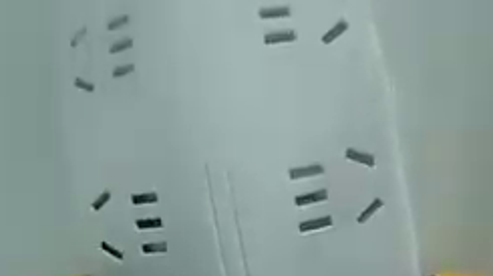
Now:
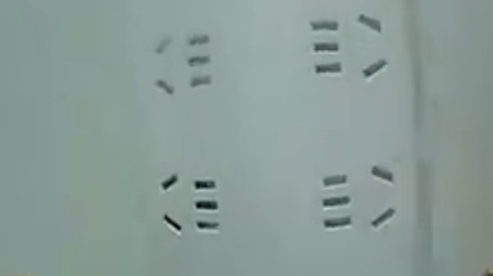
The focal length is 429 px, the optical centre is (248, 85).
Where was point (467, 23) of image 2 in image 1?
[480, 118]
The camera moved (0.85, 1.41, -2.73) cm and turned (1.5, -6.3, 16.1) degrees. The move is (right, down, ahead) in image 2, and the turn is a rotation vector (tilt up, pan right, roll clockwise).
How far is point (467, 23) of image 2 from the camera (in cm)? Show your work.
Match in image 1: (480, 118)
Lens distortion: too large to triangulate
Depth ≈ 14.6 cm
